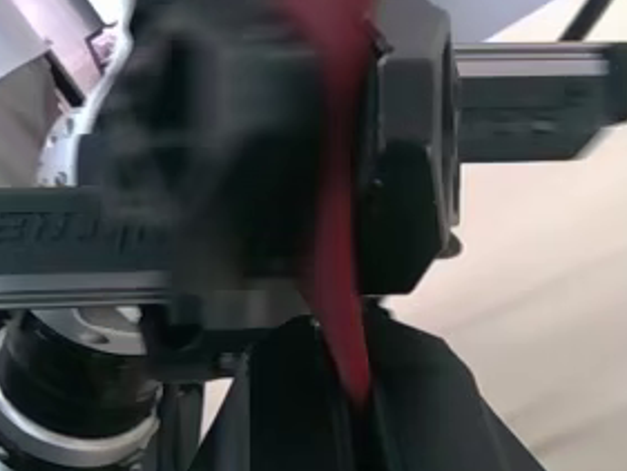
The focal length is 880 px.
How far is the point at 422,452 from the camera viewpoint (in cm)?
6.8

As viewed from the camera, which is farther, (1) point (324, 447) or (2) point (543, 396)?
(2) point (543, 396)

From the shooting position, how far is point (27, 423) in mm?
285

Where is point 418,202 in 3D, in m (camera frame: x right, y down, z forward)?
(0.008, -0.003, 0.075)

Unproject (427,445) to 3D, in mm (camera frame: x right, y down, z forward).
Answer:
(9, 16, 69)

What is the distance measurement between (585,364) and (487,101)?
217 mm

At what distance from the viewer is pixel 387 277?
0.080m

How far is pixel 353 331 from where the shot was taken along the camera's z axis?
7.8cm

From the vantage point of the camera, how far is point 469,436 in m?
0.070

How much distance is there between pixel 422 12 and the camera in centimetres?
7.9

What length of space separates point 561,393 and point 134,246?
9.21 inches

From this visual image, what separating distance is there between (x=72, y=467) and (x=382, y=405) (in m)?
0.246

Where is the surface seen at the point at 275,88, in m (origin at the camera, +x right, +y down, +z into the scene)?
(-0.003, -0.012, 0.074)

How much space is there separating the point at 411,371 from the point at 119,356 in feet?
0.681

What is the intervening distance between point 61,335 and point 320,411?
20.9 centimetres

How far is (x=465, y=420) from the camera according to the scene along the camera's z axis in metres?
0.072

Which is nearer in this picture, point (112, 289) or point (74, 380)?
point (112, 289)

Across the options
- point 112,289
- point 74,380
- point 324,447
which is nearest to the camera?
point 324,447

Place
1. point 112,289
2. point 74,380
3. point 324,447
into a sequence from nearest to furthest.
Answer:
point 324,447 → point 112,289 → point 74,380

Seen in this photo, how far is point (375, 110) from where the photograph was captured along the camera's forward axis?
7.2 cm

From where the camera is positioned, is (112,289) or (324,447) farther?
(112,289)

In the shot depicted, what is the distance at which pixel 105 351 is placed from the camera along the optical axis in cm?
26.7
